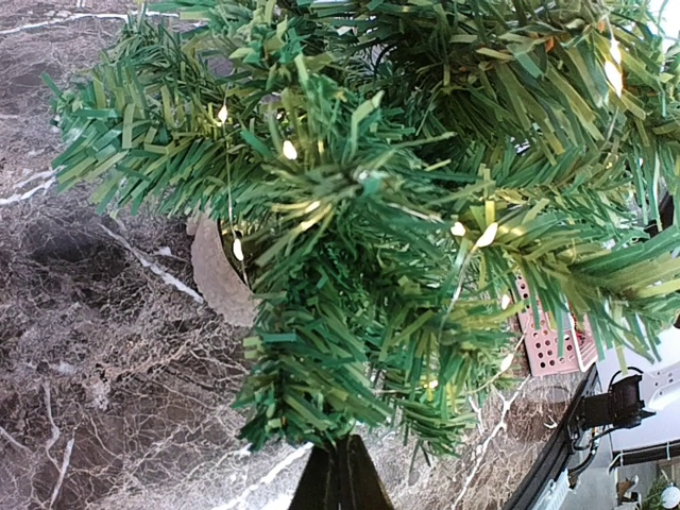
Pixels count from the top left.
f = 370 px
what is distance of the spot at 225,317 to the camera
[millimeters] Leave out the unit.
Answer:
224
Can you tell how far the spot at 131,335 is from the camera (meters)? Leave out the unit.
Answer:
0.191
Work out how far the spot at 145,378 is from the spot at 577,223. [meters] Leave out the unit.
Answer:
0.219
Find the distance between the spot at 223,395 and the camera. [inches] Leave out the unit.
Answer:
8.3
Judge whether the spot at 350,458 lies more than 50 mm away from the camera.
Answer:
Yes
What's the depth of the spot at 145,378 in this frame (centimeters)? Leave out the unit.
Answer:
18.6
